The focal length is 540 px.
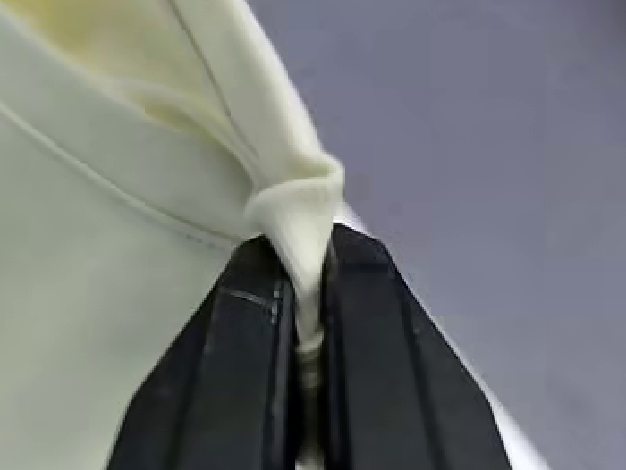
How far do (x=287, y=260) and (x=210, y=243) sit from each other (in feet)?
0.08

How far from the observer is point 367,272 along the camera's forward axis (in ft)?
0.24

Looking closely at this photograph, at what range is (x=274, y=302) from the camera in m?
0.07

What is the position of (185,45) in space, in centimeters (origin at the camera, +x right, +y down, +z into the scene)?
(-2.1, -3.1, 8.8)

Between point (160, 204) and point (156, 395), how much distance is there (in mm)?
44

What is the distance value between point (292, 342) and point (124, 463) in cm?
2.3

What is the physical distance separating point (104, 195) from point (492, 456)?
3.19 inches

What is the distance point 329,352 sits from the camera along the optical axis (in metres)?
0.07

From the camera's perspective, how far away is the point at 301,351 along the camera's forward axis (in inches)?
2.96

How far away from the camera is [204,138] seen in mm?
91

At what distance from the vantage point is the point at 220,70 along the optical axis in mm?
83

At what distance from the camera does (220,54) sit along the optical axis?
83 millimetres

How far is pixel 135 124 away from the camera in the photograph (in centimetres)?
9.6

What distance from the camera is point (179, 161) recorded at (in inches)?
3.70

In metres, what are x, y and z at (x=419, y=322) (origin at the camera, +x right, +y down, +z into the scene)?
(0.013, 0.011, 0.068)

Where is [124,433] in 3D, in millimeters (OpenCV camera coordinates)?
(-21, 22, 61)
